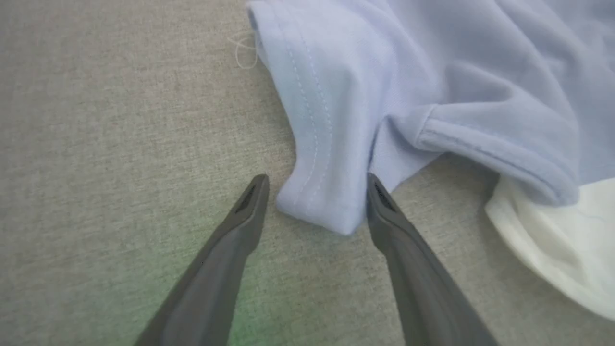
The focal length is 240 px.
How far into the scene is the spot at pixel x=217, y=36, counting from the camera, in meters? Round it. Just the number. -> 0.13
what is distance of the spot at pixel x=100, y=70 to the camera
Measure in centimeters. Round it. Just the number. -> 11
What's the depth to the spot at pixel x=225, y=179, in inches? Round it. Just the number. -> 4
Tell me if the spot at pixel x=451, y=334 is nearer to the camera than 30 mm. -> No
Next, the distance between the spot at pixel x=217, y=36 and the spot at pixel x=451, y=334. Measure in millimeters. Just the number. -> 157
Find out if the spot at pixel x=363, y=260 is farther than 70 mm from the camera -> Yes
